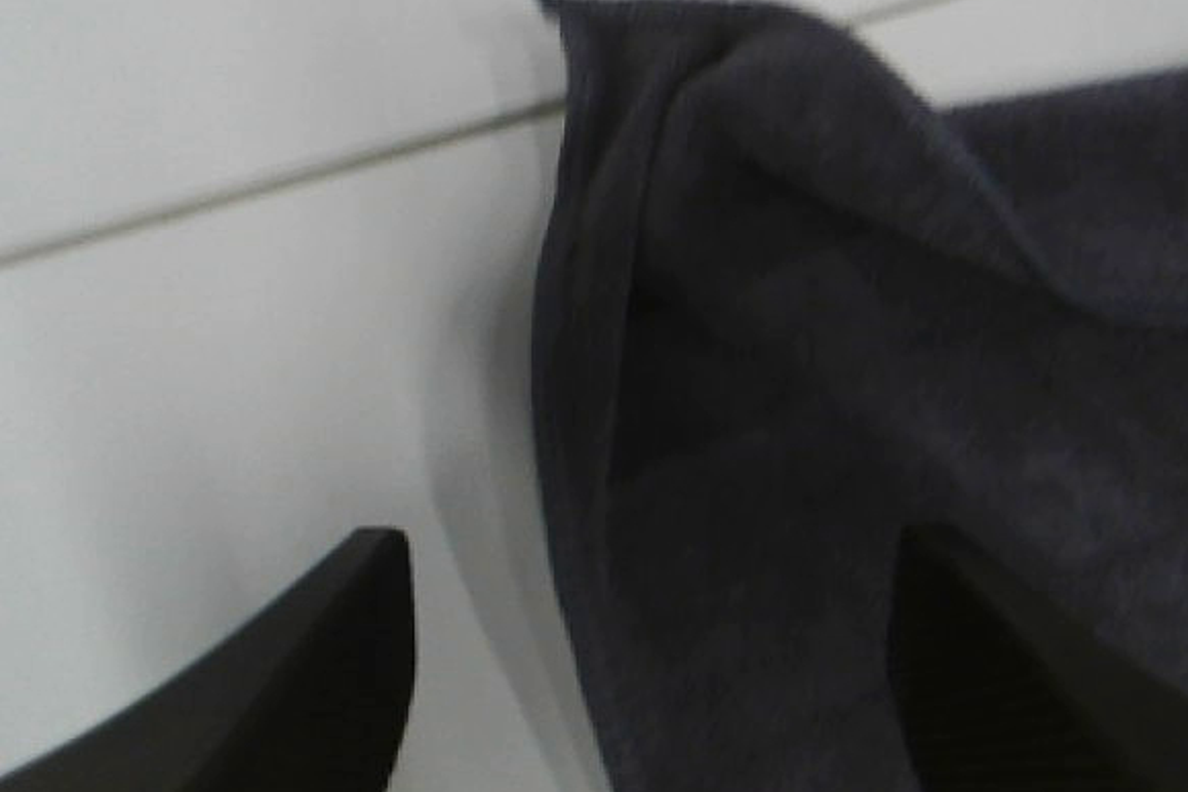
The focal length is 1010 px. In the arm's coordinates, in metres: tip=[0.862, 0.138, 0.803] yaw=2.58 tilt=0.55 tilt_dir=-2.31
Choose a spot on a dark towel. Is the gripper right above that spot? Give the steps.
Dark towel: pixel (844, 314)
Going straight down, the gripper lands at: (597, 566)
Error right in the image ~ 0.051 m
Error up in the image ~ 0.052 m
Image right, in the arm's axes = (cos(yaw), sin(yaw)) = (cos(2.58), sin(2.58)) = (-0.846, 0.533)
Image up, in the arm's axes = (-sin(yaw), cos(yaw)) = (-0.533, -0.846)
Move = error right * image right + error up * image up = 0.051 * (-0.846, 0.533) + 0.052 * (-0.533, -0.846) = (-0.071, -0.017) m
New position = tip + move = (0.862, 0.138) + (-0.071, -0.017) = (0.791, 0.121) m
Distance to move = sqrt((-0.071)**2 + (-0.017)**2) = 0.073 m
Lined up (within 0.02 m)? 0.073 >= 0.02, so no
